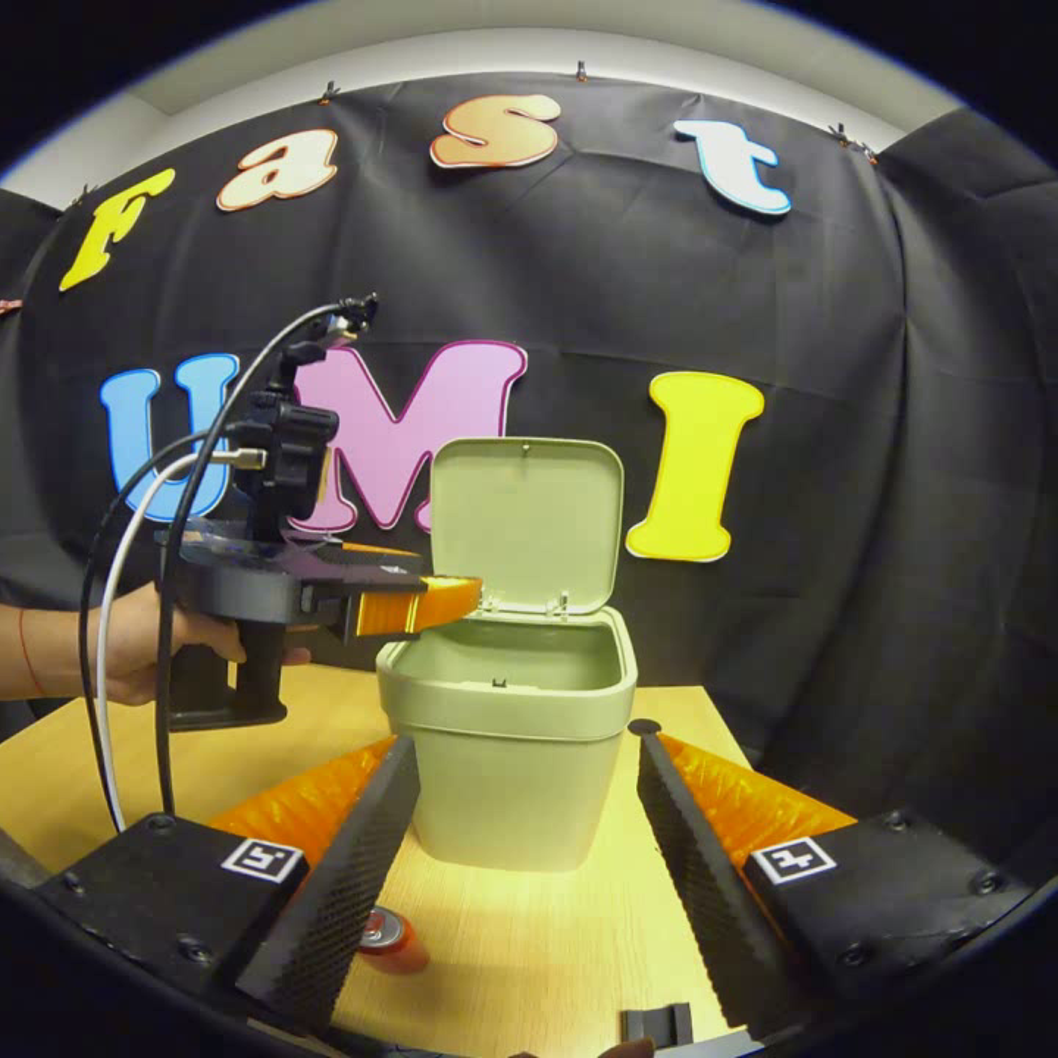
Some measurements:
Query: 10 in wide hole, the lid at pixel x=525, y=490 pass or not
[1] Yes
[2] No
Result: 1
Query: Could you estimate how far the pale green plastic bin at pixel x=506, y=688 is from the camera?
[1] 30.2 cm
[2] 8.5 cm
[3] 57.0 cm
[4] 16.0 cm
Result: 1
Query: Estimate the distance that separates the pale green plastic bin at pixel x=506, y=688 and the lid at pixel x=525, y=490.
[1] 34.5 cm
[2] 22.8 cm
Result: 2
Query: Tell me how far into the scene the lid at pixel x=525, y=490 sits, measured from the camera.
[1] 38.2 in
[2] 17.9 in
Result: 2
